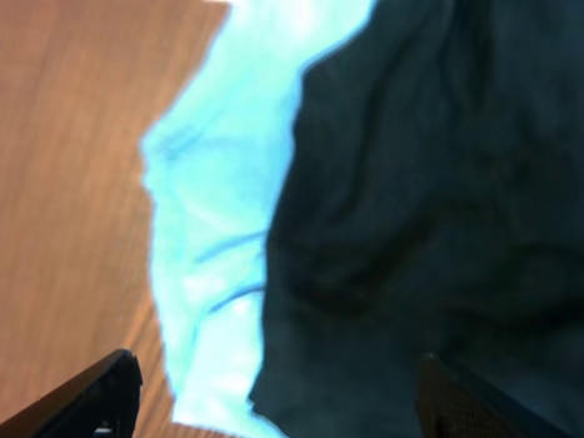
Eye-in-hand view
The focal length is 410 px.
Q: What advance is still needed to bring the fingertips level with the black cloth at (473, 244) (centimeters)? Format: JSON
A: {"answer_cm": 10.3}
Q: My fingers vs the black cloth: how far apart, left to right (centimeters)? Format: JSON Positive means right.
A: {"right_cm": 9.5}
